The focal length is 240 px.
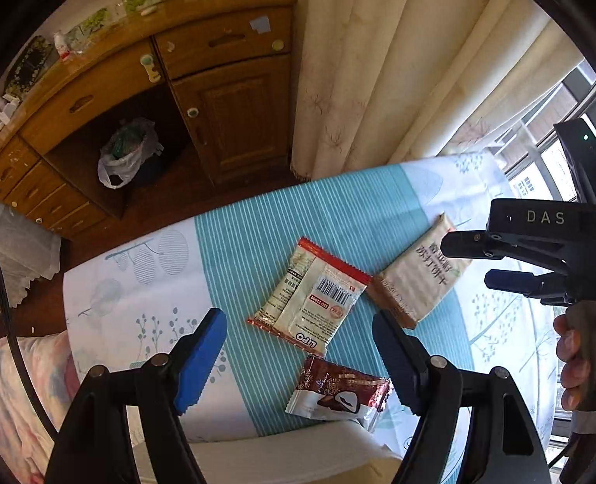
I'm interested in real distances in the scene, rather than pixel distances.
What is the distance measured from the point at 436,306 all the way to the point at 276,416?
171mm

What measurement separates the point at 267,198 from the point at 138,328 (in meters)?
0.17

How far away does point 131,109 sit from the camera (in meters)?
0.74

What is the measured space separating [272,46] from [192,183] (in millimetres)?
687

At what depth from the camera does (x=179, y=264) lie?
192 millimetres

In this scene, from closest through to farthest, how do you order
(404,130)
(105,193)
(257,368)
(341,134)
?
(257,368)
(404,130)
(341,134)
(105,193)

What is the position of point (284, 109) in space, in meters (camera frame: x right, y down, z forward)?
(-0.042, -0.433, 0.694)

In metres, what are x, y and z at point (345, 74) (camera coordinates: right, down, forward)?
(0.084, -0.293, 0.339)

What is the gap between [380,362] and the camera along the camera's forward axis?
174 millimetres

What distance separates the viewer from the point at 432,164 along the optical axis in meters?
0.24

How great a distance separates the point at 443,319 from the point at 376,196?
0.14 meters

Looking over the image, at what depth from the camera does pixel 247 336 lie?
0.18 m

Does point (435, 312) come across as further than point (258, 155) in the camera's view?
No

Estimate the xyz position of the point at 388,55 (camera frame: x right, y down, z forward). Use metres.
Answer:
(0.103, -0.216, 0.198)

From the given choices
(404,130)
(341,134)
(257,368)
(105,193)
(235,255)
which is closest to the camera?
(257,368)

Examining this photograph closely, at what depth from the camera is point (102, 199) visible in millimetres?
747

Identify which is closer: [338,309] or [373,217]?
[338,309]

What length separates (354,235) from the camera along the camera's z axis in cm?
20.8

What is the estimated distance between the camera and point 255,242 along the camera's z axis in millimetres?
201

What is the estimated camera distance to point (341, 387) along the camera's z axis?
162 mm

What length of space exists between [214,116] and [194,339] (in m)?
0.72

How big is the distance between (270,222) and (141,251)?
5.04 inches

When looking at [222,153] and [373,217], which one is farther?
[222,153]
